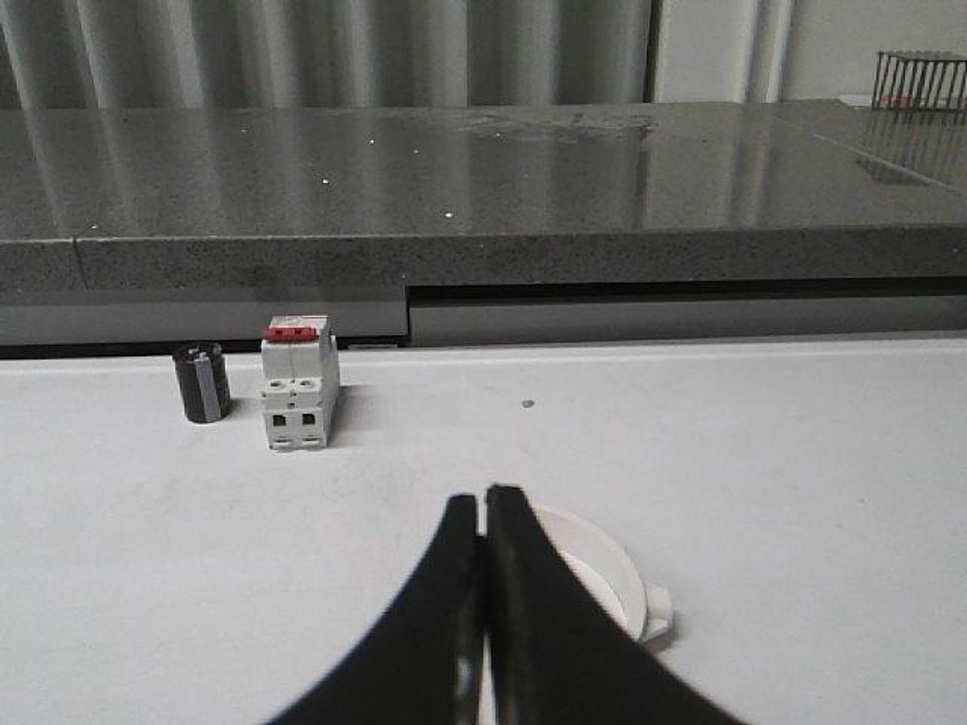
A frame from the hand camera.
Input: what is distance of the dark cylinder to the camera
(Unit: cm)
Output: 47.4 cm.
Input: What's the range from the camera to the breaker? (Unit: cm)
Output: About 45.1 cm.
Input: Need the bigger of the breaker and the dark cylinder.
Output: The breaker wins.
